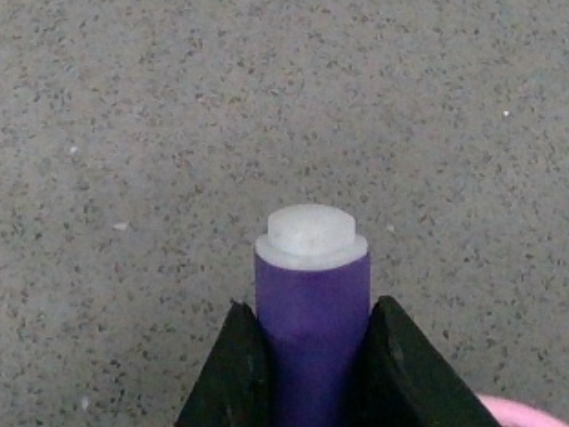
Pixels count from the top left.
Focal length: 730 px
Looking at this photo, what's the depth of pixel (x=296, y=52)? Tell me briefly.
It's roughly 12.2 inches from the lens.
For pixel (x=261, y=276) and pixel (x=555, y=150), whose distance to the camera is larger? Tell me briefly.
My answer is pixel (x=555, y=150).
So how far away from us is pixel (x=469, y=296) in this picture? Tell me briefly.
Around 10.8 inches.
